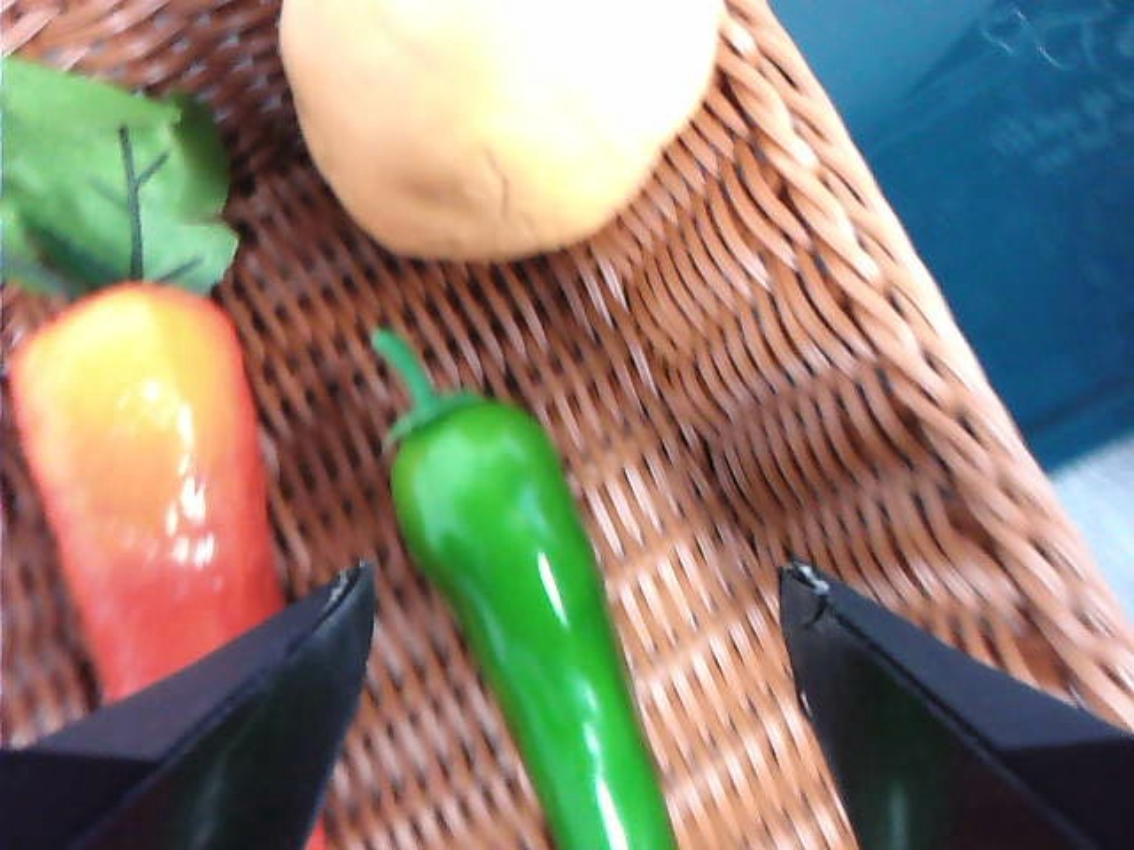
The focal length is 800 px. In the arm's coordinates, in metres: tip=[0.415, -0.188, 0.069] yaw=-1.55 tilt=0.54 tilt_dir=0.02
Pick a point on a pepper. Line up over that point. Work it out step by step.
Pepper: pixel (516, 620)
Where the gripper would land: (580, 586)
Gap right in the image ≈ -0.012 m
Gap up in the image ≈ -0.006 m
Image right, in the arm's axes = (cos(yaw), sin(yaw)) = (cos(-1.55), sin(-1.55)) = (0.021, -1.000)
Image up, in the arm's axes = (-sin(yaw), cos(yaw)) = (1.000, 0.021)
Move = gap right · image right + gap up · image up = -0.012 · (0.021, -1.000) + (-0.006) · (1.000, 0.021) = (-0.006, 0.012) m
Target = tip + move = (0.415, -0.188) + (-0.006, 0.012) = (0.409, -0.176) m
Distance to move = √((-0.006)² + 0.012²) = 0.013 m
Lined up to begin with (within 0.02 m)? 0.013 < 0.02, so yes
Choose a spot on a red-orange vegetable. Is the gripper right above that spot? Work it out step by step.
Red-orange vegetable: pixel (144, 480)
Where the gripper would land: (580, 586)
Gap right in the image ≈ -0.076 m
Gap up in the image ≈ 0.019 m
Image right, in the arm's axes = (cos(yaw), sin(yaw)) = (cos(-1.55), sin(-1.55)) = (0.021, -1.000)
Image up, in the arm's axes = (-sin(yaw), cos(yaw)) = (1.000, 0.021)
Move = gap right · image right + gap up · image up = -0.076 · (0.021, -1.000) + 0.019 · (1.000, 0.021) = (0.017, 0.076) m
Target = tip + move = (0.415, -0.188) + (0.017, 0.076) = (0.432, -0.112) m
Distance to move = √(0.017² + 0.076²) = 0.078 m
Lined up (within 0.02 m)? 0.078 ≥ 0.02, so no
